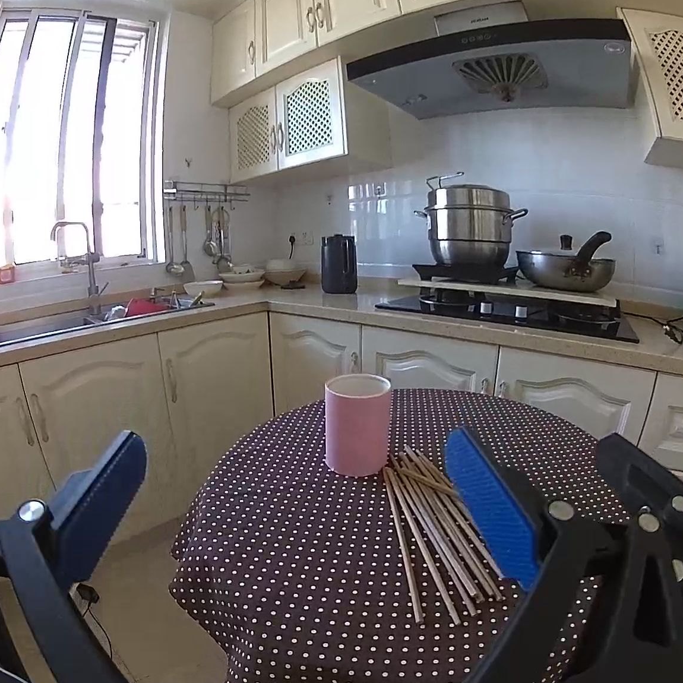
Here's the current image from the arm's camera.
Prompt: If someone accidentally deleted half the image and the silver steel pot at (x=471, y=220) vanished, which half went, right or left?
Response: Right

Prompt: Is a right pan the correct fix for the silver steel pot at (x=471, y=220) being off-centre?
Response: Yes

